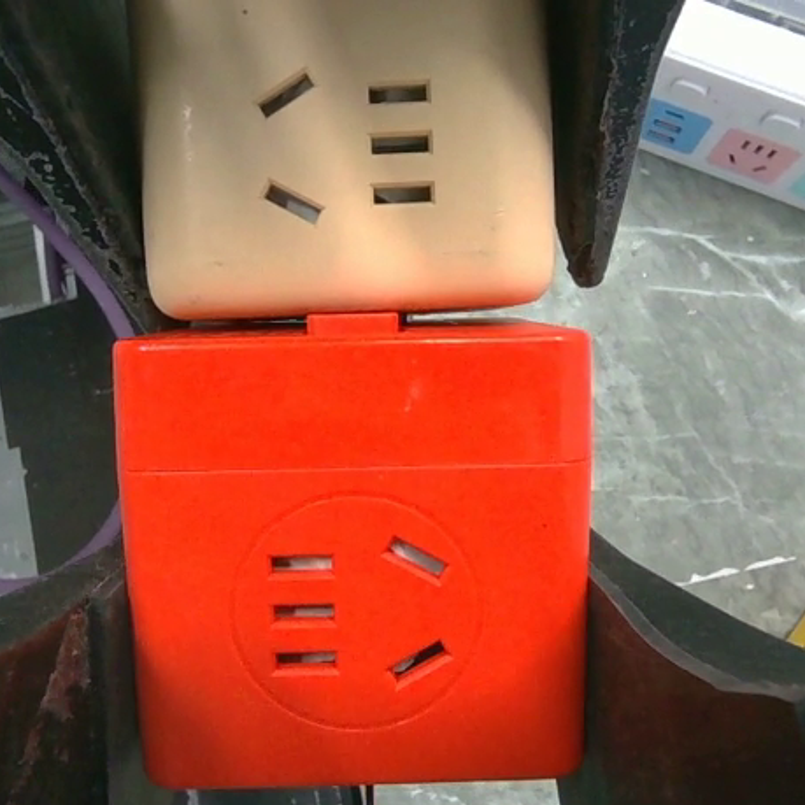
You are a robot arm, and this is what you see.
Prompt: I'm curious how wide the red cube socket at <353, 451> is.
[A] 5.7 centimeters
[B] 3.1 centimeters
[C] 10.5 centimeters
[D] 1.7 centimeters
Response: [A]

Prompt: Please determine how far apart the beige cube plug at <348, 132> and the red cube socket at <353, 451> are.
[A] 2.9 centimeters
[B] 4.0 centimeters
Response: [B]

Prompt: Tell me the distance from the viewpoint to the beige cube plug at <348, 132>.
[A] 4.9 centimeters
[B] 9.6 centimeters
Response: [B]

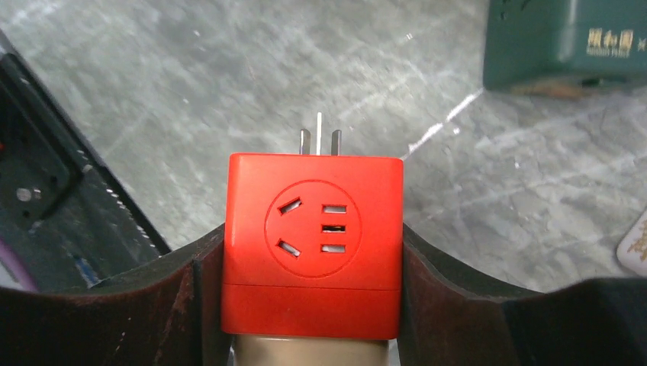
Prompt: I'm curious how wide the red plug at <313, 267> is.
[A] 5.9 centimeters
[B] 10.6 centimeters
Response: [A]

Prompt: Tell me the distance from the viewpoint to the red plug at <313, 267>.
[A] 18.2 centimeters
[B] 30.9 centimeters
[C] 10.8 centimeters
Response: [C]

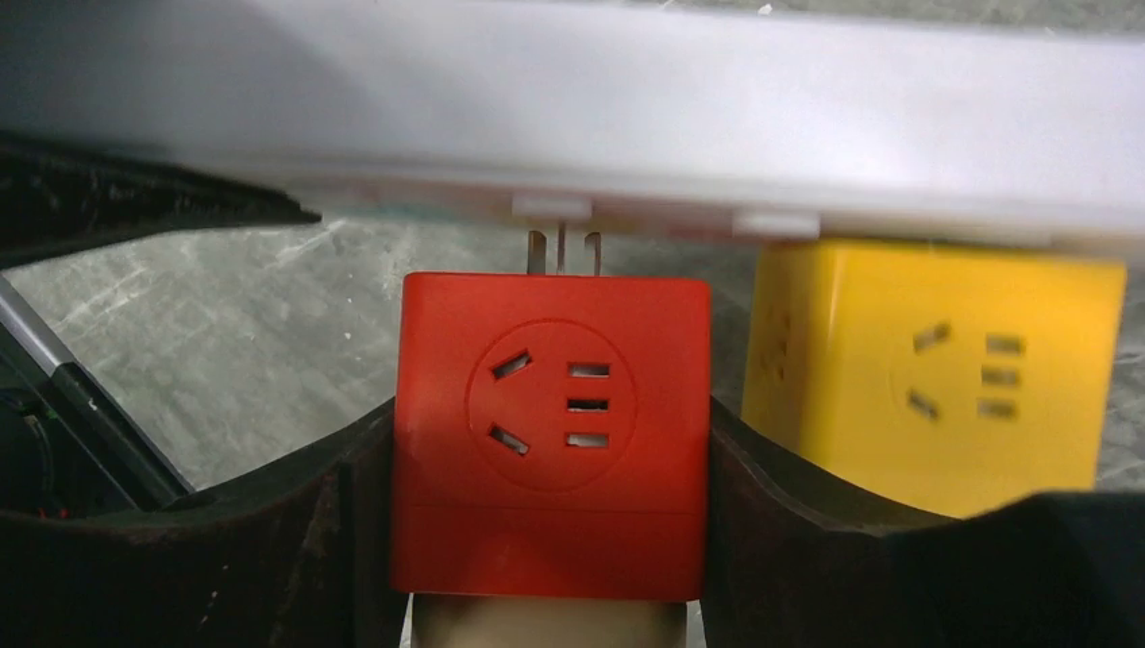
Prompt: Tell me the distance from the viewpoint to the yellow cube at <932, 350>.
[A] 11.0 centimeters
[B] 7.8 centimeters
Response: [A]

